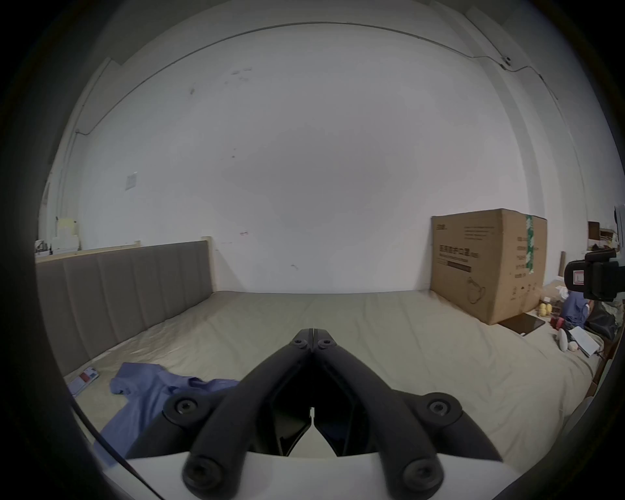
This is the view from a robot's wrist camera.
Could you check which is nearer to the camera, the spot at pixel (356, 219) or the spot at pixel (431, 347)? Return JSON.
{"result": "spot at pixel (431, 347)"}
Could you check which is nearer to the camera, the spot at pixel (392, 184) or the spot at pixel (461, 296)? Return JSON.
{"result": "spot at pixel (461, 296)"}
Depth of the spot at pixel (414, 286) from the viewer, in metres? Return JSON.
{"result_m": 1.124}
What is the distance between the spot at pixel (392, 184) and the spot at pixel (356, 219), measured point to point, in metres? Return JSON.
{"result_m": 0.340}
